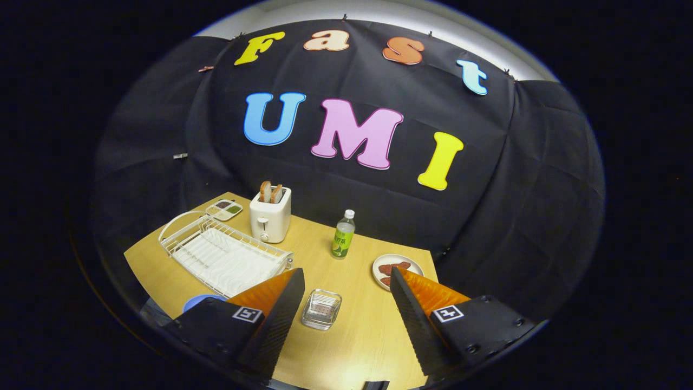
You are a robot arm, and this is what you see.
The estimated distance from point column 313, row 142 to the dish rack at column 224, row 254 is 611 mm.
Seen from the camera, the dish rack at column 224, row 254 lies at a depth of 444 mm.
The range from the camera to point column 391, row 331 is 335 mm.
The z-distance from the camera to point column 287, row 231 is 682 mm.
Point column 391, row 331 and point column 317, row 318 sit about 199 mm from each other.
Point column 226, row 280 and point column 313, row 142 differ in depth, and the closer of them is point column 226, row 280.
The straight-line distance between point column 292, row 162 and point column 287, row 231 is 349 mm.
